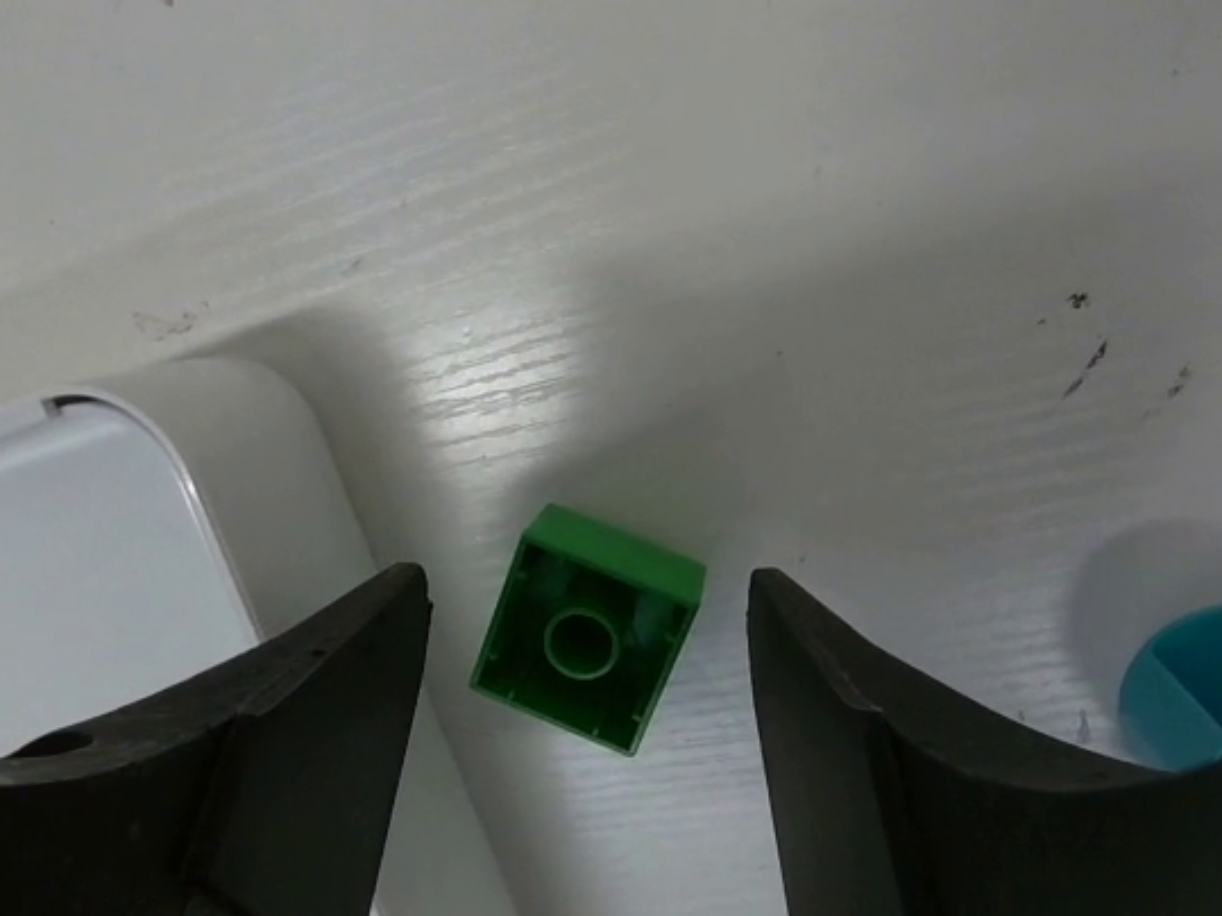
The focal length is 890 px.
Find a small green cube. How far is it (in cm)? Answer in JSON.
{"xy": [595, 606], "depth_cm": 15.0}
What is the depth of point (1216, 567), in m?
0.151
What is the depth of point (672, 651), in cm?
14.7
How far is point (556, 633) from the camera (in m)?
0.152
